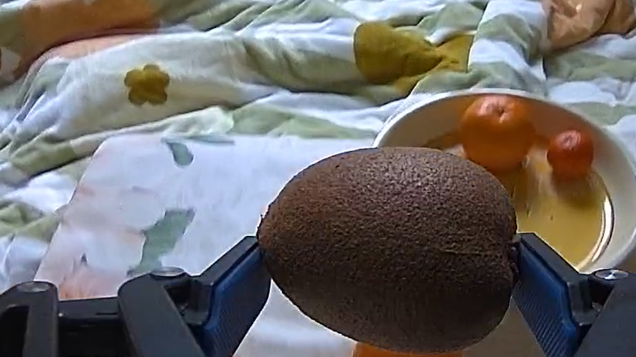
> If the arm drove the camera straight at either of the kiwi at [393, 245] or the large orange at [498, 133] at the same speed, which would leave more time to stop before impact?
The large orange
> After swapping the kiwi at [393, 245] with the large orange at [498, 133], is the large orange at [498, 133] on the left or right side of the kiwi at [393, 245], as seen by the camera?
Left
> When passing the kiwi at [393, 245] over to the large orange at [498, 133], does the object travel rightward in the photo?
Yes
